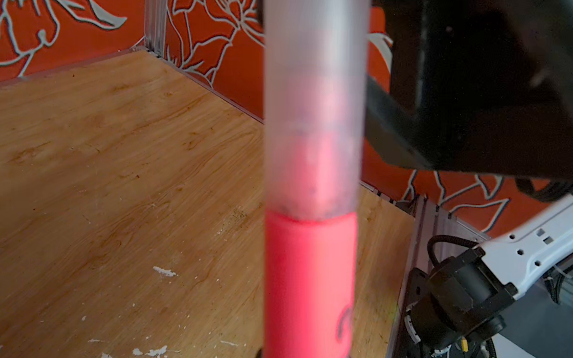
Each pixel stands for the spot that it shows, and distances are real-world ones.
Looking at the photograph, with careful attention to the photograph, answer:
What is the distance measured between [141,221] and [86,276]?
0.093m

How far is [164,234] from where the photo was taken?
1.439ft

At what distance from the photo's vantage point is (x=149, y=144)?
54.6cm

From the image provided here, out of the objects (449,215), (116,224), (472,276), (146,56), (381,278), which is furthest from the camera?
(146,56)

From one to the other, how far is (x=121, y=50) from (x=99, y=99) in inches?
8.76

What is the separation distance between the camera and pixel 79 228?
406mm

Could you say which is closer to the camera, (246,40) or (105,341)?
(105,341)

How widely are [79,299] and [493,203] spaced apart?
719 millimetres

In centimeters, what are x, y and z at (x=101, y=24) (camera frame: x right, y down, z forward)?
(-38.6, -30.2, 67.7)

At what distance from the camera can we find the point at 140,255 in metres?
0.407

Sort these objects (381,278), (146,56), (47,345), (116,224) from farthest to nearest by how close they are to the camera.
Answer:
(146,56), (381,278), (116,224), (47,345)

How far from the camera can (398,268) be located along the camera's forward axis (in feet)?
1.729

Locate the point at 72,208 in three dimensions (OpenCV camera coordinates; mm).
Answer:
(-278, 36, 423)

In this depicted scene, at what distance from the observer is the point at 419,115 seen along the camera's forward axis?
0.348ft

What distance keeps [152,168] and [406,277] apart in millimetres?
446

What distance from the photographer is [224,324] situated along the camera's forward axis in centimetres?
37.9

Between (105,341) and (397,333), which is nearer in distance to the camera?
(105,341)

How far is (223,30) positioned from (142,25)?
207 millimetres

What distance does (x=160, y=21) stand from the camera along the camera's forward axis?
784 mm

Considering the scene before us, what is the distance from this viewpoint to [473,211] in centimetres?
67.1

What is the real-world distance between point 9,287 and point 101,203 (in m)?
0.132

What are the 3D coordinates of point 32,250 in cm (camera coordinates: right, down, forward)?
(-29.0, 7.7, 37.1)

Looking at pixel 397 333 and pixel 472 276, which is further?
pixel 397 333
